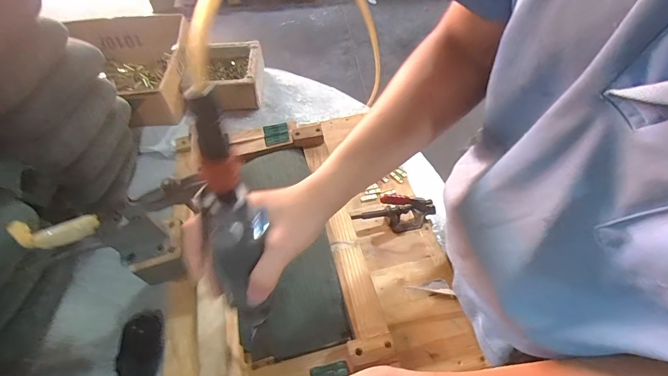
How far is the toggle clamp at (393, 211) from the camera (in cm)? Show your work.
Edge pixels: (351, 218), (435, 210)
Real span ≈ 14.2 cm
Span in the image = √((435 - 351)² + (218 - 210)²) = 84 px
Focal length ≈ 360 px
Depth = focal length · real span / span in the image = 360 · 14.2 / 84 = 60.9 cm
